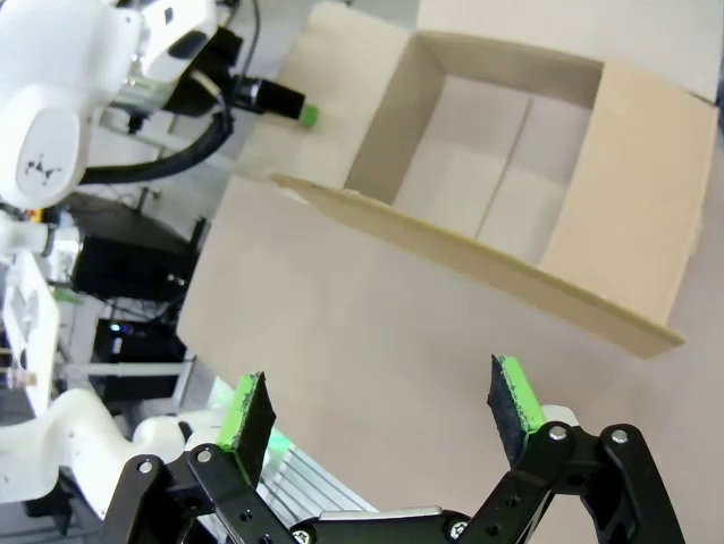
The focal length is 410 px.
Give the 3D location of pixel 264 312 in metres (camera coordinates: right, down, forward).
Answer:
(-0.175, 0.073, 0.729)

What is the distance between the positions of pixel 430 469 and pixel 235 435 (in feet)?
1.511

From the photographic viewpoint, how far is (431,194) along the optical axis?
1.807 feet

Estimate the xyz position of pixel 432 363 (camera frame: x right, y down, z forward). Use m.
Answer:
(0.092, 0.118, 0.520)

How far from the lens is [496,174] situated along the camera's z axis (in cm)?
49.6

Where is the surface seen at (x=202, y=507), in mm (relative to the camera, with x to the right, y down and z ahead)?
(-44, 64, 95)

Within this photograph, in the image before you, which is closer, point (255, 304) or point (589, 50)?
point (589, 50)

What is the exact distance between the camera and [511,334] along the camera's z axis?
0.462 m

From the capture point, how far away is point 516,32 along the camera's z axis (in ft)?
1.250

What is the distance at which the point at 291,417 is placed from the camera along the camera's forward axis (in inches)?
25.94

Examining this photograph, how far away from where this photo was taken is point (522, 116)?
1.573 feet

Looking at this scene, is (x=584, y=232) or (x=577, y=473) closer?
(x=577, y=473)

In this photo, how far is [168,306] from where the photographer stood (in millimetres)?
1679

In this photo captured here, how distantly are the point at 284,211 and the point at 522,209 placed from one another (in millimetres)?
425

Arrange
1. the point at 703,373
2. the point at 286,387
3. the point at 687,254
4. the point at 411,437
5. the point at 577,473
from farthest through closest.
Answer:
the point at 286,387 > the point at 411,437 > the point at 703,373 > the point at 687,254 > the point at 577,473

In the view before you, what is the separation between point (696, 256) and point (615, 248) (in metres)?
0.141

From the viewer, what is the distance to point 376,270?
0.593m

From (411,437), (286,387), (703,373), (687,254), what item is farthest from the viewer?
(286,387)

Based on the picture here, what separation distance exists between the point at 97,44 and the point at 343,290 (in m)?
0.469

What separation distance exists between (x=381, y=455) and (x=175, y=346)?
153.6 cm

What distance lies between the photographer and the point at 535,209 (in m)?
0.458

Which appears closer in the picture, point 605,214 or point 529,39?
point 605,214

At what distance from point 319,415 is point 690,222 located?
0.561 m
